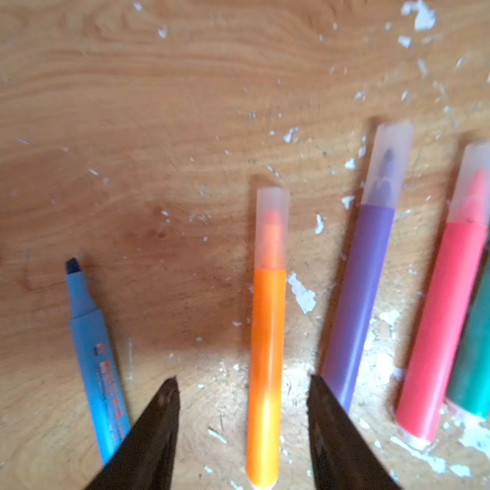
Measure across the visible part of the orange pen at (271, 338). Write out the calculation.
Physical size: about 1.5 cm
Edges: (251, 337), (283, 339)
Apparent size = sqrt((283 - 251)^2 + (339 - 337)^2) = 32 px
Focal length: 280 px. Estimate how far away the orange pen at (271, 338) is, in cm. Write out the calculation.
Distance from the camera = focal length * physical size / apparent size = 280 * 1.5 / 32 = 13.1 cm
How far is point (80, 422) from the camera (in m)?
0.144
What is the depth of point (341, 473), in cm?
7.2
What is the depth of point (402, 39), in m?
0.135
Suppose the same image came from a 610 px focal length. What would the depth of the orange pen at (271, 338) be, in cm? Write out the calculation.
Distance from the camera = focal length * physical size / apparent size = 610 * 1.5 / 32 = 28.6 cm
